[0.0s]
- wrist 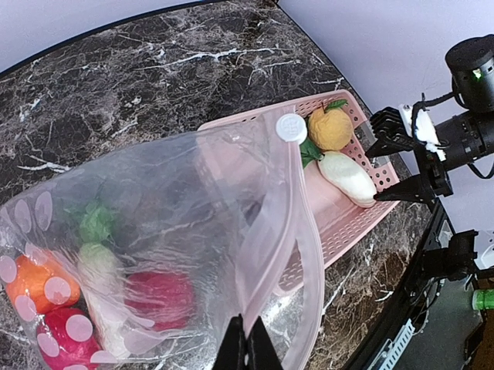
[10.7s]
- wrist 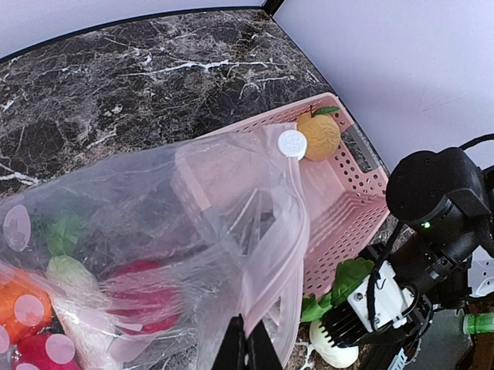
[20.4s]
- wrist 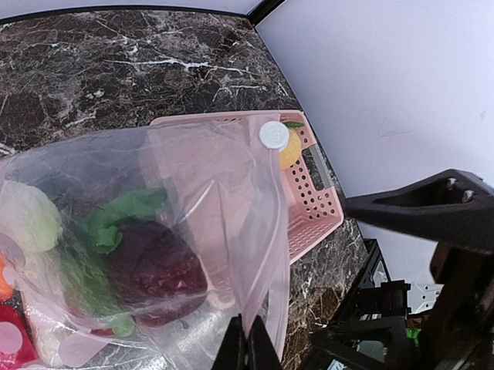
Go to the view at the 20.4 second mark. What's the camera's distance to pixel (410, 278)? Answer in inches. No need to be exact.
26
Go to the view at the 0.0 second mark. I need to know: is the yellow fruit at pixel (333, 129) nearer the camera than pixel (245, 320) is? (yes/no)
No.
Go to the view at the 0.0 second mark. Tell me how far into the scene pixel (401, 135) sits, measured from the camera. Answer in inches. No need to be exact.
8
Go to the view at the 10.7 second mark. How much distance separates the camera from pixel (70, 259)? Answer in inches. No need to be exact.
9
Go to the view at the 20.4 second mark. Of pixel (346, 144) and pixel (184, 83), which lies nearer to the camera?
pixel (184, 83)
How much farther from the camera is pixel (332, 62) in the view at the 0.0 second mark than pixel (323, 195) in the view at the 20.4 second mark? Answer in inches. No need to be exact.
7
